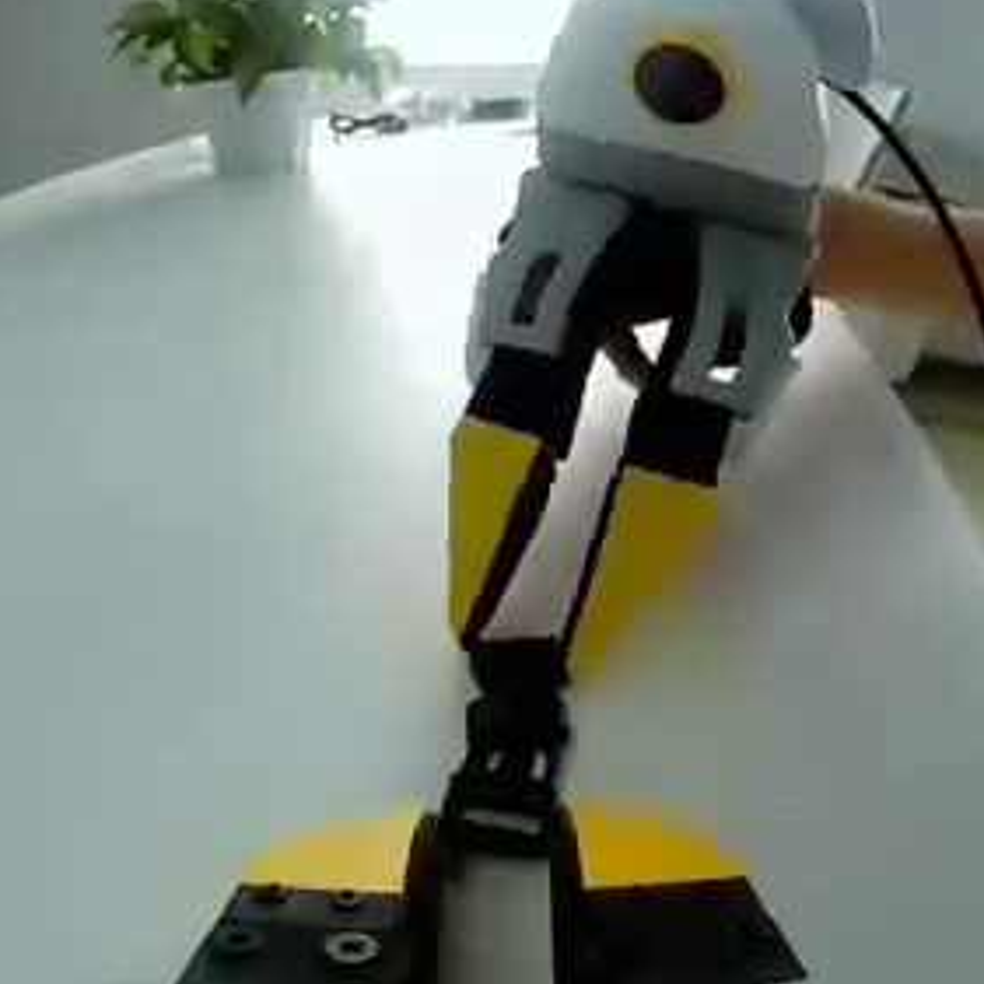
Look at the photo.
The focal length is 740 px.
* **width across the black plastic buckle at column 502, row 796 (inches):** 0.7
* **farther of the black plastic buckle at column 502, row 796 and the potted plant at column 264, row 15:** potted plant
